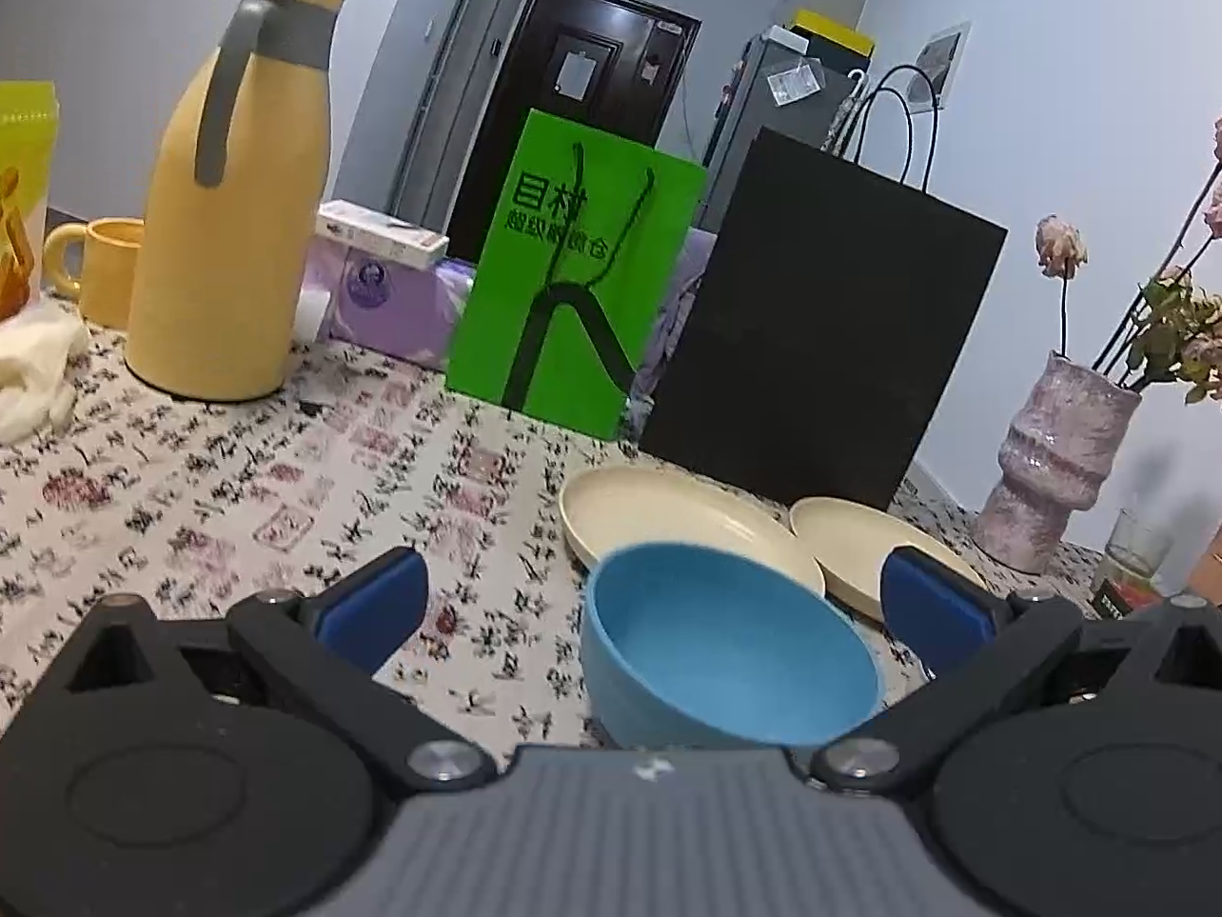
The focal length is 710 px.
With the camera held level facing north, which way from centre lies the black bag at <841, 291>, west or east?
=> east
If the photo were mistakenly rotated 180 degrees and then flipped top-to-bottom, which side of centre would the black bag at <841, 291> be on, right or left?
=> left
